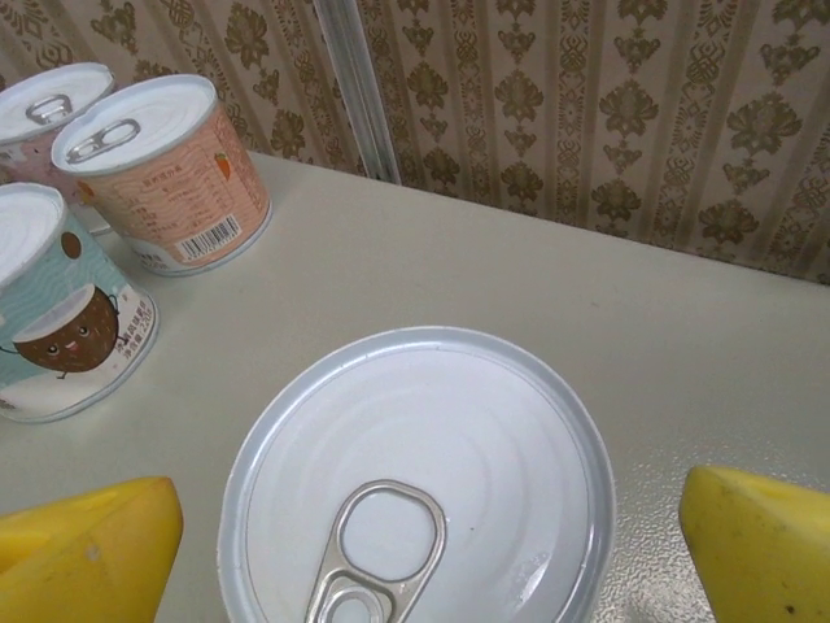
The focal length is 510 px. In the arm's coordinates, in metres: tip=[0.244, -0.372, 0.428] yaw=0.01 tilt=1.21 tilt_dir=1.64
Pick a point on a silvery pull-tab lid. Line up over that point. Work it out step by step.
Silvery pull-tab lid: pixel (387, 600)
Going straight down, the gripper lands at: (467, 587)
Offset right in the picture: about -0.023 m
Offset up in the picture: about -0.002 m
Picture right, in the arm's axes = (cos(yaw), sin(yaw)) = (cos(0.01), sin(0.01)) = (1.000, 0.010)
Picture up, in the arm's axes = (-sin(yaw), cos(yaw)) = (-0.010, 1.000)
Move = offset right * picture right + offset up * picture up = -0.023 * (1.000, 0.010) + (-0.002) * (-0.010, 1.000) = (-0.023, -0.002) m
Target = tip + move = (0.244, -0.372) + (-0.023, -0.002) = (0.221, -0.374) m
Distance to move = sqrt((-0.023)^2 + (-0.002)^2) = 0.023 m
Lined up already (within 0.02 m)? 0.023 >= 0.02, so no
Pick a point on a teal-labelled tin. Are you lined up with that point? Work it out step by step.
Teal-labelled tin: pixel (79, 327)
Going straight down, the gripper lands at: (467, 587)
Offset right in the picture: about -0.135 m
Offset up in the picture: about 0.085 m
Picture right, in the arm's axes = (cos(yaw), sin(yaw)) = (cos(0.01), sin(0.01)) = (1.000, 0.010)
Picture up, in the arm's axes = (-sin(yaw), cos(yaw)) = (-0.010, 1.000)
Move = offset right * picture right + offset up * picture up = -0.135 * (1.000, 0.010) + 0.085 * (-0.010, 1.000) = (-0.136, 0.084) m
Target = tip + move = (0.244, -0.372) + (-0.136, 0.084) = (0.108, -0.288) m
Distance to move = sqrt((-0.136)^2 + 0.084^2) = 0.160 m
Lined up (within 0.02 m)? 0.160 >= 0.02, so no
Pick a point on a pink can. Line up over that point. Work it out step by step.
Pink can: pixel (35, 107)
Going straight down, the gripper lands at: (467, 587)
Offset right in the picture: about -0.198 m
Offset up in the picture: about 0.213 m
Picture right, in the arm's axes = (cos(yaw), sin(yaw)) = (cos(0.01), sin(0.01)) = (1.000, 0.010)
Picture up, in the arm's axes = (-sin(yaw), cos(yaw)) = (-0.010, 1.000)
Move = offset right * picture right + offset up * picture up = -0.198 * (1.000, 0.010) + 0.213 * (-0.010, 1.000) = (-0.200, 0.211) m
Target = tip + move = (0.244, -0.372) + (-0.200, 0.211) = (0.044, -0.161) m
Distance to move = sqrt((-0.200)^2 + 0.211^2) = 0.291 m
Lined up already (within 0.02 m)? 0.291 >= 0.02, so no
